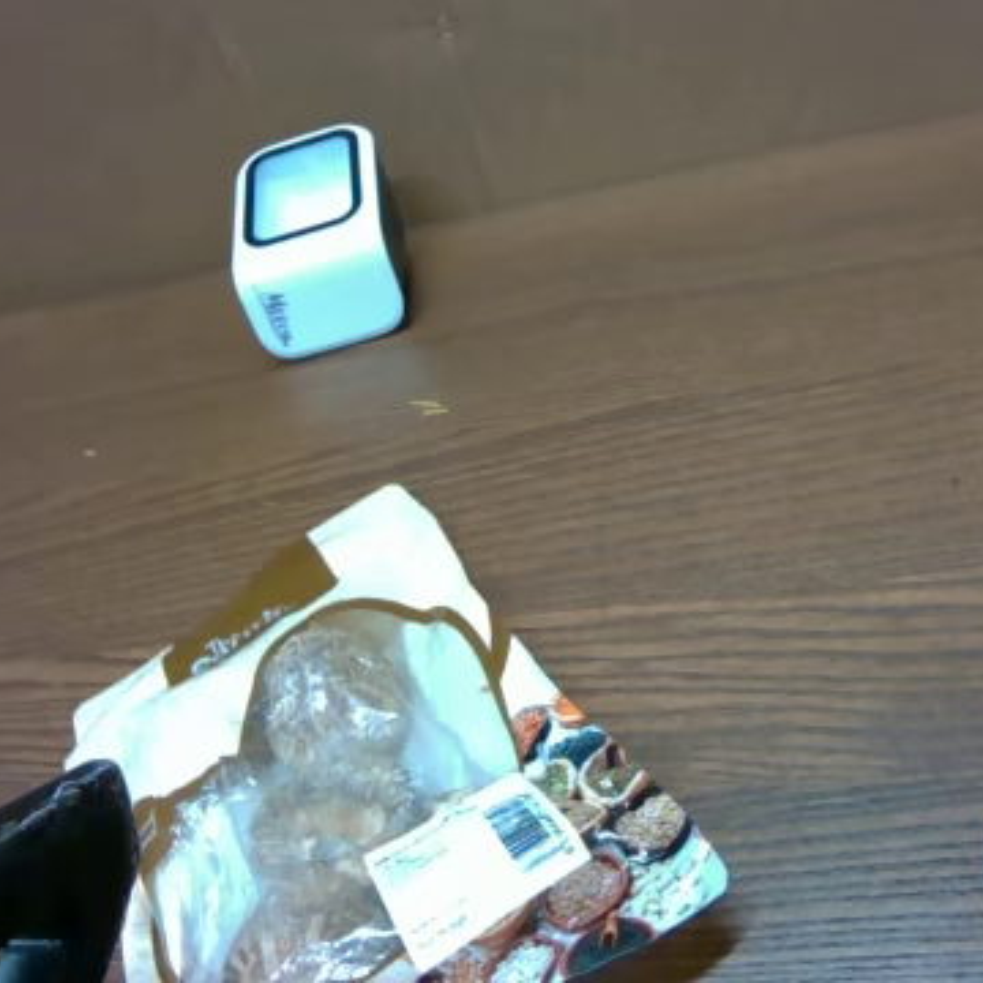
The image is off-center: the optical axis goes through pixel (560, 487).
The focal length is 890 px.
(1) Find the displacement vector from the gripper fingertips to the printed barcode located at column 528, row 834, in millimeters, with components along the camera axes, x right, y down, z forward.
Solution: [-8, 53, 129]
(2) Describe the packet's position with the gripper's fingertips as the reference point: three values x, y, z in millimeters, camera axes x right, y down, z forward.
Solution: [-71, 41, 177]
